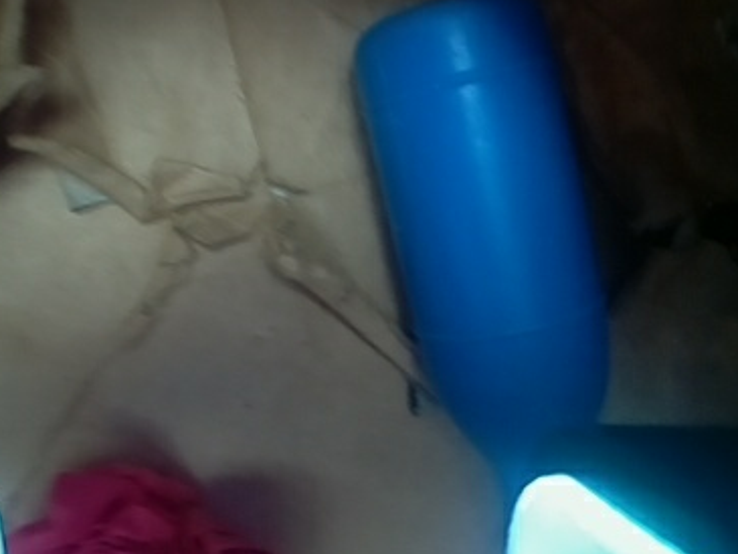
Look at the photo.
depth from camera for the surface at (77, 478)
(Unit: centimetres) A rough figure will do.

11 cm

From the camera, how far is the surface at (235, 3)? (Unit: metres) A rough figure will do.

0.13 m

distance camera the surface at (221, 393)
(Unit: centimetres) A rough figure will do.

13 cm

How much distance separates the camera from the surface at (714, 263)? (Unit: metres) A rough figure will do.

0.15 m

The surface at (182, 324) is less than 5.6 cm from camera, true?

No

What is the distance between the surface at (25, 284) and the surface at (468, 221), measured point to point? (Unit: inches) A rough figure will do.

3 in

